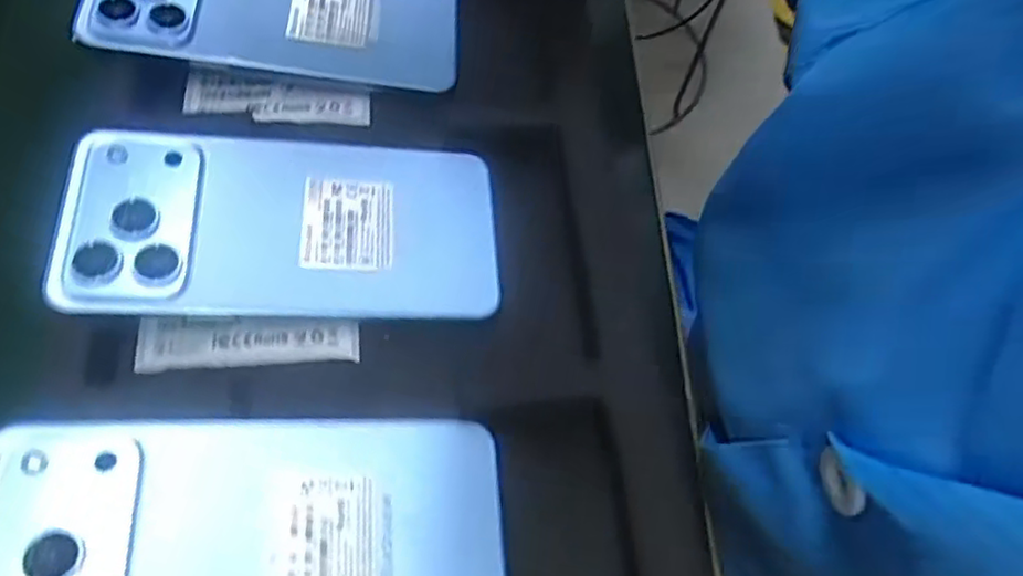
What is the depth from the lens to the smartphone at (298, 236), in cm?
28.1
